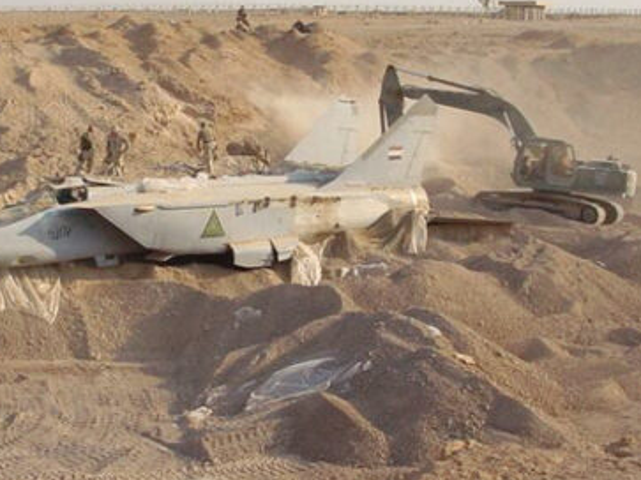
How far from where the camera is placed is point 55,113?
75.5 feet

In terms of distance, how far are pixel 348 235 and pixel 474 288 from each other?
2.53 m

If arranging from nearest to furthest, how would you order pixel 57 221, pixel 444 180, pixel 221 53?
pixel 57 221 → pixel 444 180 → pixel 221 53

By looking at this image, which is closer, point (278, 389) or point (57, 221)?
point (278, 389)

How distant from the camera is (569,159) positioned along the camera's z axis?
23.4 m

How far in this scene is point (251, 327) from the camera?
14.7 meters

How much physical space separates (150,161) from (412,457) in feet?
40.3

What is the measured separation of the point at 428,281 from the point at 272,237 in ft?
7.88

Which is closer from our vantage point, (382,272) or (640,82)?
(382,272)

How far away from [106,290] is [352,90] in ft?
64.9

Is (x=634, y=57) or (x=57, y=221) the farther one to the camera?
(x=634, y=57)

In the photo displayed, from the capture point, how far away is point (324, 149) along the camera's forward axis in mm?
20081

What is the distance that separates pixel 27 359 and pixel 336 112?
313 inches

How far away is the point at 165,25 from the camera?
3419 cm

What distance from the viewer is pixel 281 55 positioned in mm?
35708

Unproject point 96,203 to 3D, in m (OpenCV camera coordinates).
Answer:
(-3.00, -0.48, 15.42)

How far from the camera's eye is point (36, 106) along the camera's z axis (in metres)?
23.1

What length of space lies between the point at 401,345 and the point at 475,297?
3489 mm

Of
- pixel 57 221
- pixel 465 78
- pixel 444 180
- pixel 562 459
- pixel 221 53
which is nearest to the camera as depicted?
pixel 562 459

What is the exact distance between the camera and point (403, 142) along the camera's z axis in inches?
745

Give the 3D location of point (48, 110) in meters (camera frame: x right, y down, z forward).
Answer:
(-5.49, -2.62, 23.11)

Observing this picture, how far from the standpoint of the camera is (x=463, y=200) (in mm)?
24500

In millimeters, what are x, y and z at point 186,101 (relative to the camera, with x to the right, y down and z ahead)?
(-3172, -3288, 27381)
